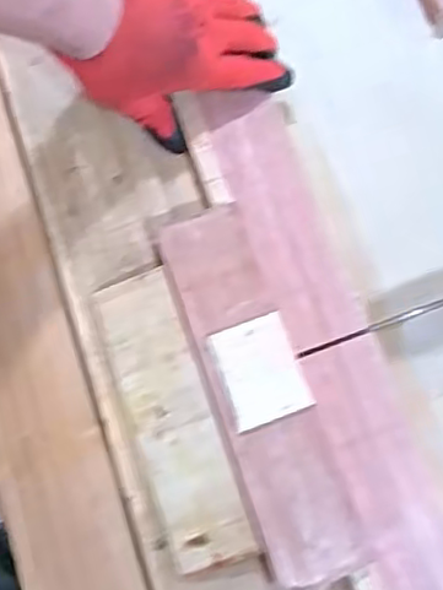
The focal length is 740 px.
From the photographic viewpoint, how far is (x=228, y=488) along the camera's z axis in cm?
46.8

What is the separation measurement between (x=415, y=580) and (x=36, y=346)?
28.1 centimetres

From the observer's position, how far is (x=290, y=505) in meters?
0.452

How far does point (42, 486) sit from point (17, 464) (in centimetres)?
2.2

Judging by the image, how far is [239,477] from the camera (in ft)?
1.508

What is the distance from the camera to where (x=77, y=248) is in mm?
495

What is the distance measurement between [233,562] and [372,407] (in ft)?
0.409

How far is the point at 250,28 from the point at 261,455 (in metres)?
0.282

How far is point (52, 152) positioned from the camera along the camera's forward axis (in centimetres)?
50.2

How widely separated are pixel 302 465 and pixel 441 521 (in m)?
0.100

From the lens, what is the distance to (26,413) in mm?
517

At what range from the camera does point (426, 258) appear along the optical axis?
547mm

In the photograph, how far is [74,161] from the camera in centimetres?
50.3

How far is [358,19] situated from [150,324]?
29.7 centimetres

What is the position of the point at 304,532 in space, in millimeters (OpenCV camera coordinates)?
(46, 131, 451)

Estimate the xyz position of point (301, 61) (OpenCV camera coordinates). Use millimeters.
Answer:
(63, -185, 566)

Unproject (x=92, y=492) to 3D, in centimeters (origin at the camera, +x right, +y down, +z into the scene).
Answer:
(-8.5, 12.5, 50.6)

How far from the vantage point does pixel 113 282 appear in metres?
0.489
